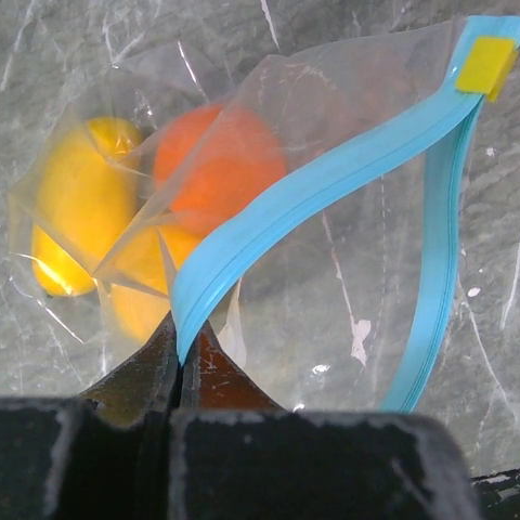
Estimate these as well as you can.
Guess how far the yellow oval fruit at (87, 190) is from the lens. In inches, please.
Close to 11.7 in.
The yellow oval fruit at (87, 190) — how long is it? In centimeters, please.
close to 11.8 cm
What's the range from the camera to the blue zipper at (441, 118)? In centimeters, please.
It's 11.8 cm away.
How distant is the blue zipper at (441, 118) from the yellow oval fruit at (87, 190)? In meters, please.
Approximately 0.224 m.
